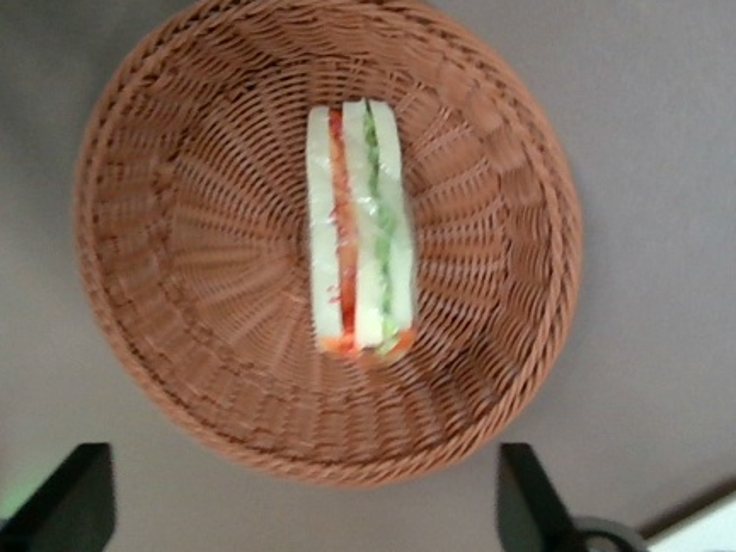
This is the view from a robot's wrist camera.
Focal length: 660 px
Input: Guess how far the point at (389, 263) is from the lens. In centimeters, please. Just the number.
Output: 31.1
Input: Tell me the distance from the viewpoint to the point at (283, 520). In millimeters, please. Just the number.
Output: 504
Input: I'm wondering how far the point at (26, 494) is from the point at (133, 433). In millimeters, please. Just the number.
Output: 130
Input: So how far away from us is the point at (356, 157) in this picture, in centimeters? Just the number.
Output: 34.1
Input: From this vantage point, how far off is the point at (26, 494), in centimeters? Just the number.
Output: 55.6
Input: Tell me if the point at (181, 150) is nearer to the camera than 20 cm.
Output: no
